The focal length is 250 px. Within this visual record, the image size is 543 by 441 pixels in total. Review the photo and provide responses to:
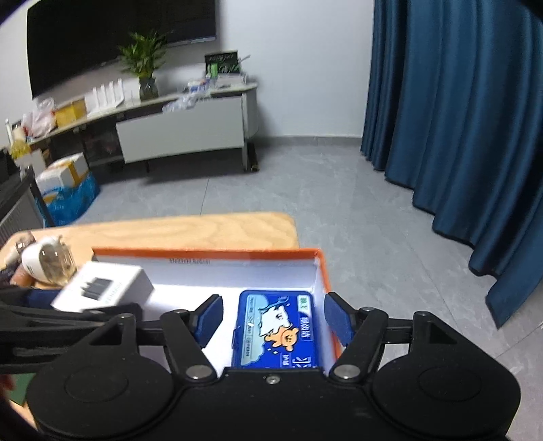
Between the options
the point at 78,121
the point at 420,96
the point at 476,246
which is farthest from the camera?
the point at 78,121

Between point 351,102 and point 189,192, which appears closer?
point 189,192

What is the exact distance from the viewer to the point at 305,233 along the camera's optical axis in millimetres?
903

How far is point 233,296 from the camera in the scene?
0.219 m

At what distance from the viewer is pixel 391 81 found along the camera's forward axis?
3.225 ft

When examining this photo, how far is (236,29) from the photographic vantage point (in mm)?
1051

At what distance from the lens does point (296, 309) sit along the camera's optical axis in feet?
0.580

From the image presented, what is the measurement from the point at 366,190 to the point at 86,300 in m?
1.192

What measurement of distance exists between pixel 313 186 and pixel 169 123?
727 mm

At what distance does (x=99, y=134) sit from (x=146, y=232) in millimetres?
1223

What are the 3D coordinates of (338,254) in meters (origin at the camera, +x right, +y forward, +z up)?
(0.215, 0.817, -0.055)

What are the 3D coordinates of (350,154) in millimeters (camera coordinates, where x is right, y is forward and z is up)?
(482, 1483, 522)

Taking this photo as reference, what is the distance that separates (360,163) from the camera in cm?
139.5

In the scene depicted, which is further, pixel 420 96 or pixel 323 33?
pixel 323 33

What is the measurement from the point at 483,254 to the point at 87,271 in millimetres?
1026

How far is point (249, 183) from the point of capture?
1191 mm

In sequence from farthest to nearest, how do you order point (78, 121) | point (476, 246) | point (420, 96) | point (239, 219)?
point (78, 121) → point (420, 96) → point (476, 246) → point (239, 219)

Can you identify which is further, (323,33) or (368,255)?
(323,33)

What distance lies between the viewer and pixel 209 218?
32.4 cm

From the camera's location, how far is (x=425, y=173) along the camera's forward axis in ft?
3.049

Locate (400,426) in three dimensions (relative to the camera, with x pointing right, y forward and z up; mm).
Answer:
(25, 35, -38)

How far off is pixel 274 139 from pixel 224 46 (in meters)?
0.691

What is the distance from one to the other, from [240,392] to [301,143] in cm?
166.1
